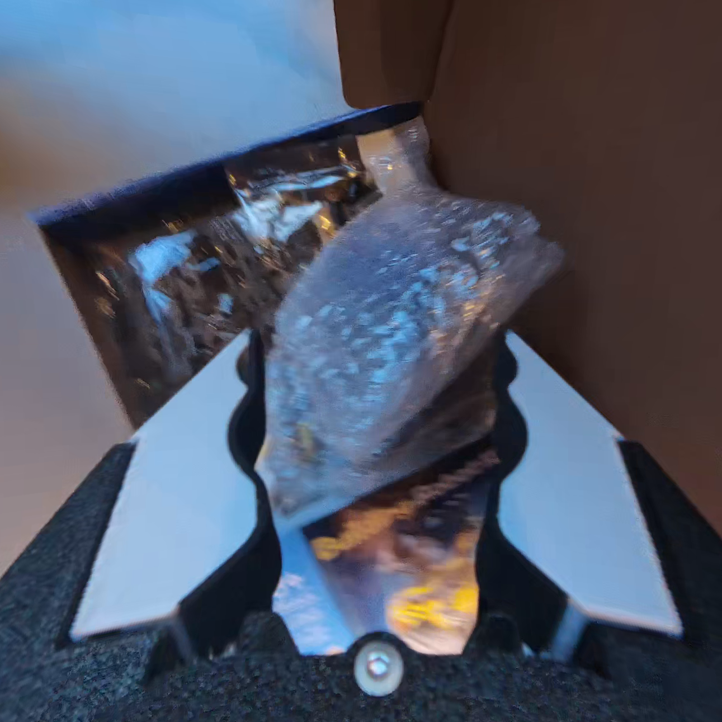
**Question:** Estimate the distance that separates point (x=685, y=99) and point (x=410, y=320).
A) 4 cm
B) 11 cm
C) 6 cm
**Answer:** B

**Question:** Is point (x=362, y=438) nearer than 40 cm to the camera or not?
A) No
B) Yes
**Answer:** B

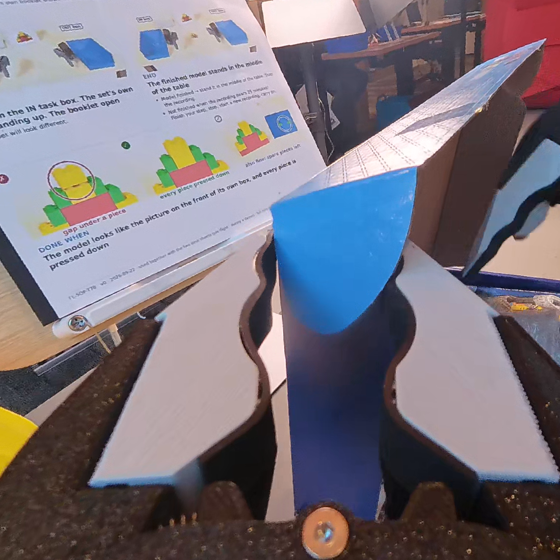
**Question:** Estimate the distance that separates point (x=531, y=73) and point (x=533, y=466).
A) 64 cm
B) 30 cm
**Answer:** B

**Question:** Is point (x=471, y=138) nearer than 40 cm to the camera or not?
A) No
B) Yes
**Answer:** B

